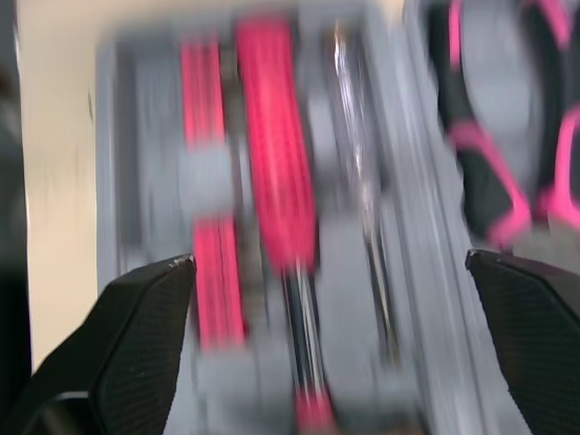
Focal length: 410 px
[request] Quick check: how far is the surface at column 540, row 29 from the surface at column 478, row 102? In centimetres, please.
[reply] 3.8 cm
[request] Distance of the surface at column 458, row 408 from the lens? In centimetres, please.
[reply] 13.3 cm
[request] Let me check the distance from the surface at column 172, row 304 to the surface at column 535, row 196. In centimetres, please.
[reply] 13.4 cm
